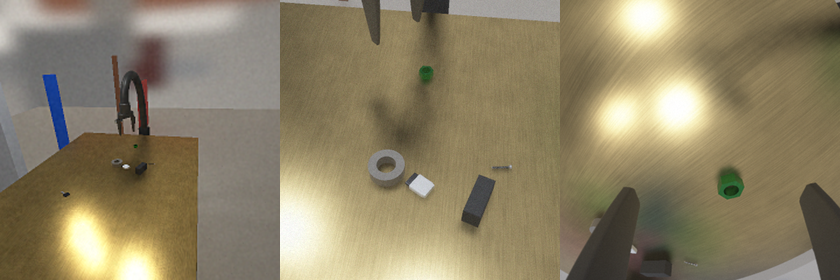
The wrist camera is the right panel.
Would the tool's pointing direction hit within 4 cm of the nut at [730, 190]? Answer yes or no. No.
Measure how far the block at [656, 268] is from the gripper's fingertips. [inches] It measures 13.5 in.
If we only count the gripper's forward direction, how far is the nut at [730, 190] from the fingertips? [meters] 0.073 m along the approach axis.
